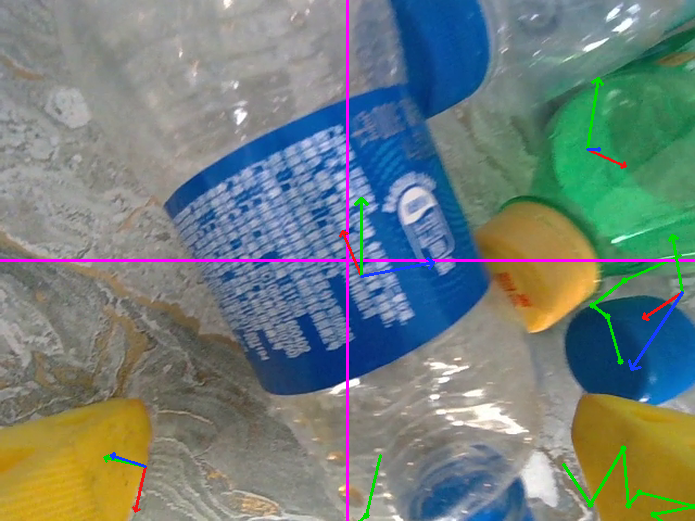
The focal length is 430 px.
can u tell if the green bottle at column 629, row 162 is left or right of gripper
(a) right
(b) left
a
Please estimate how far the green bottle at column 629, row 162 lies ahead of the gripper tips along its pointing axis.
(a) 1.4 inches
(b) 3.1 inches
a
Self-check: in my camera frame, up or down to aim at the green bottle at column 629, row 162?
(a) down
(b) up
b
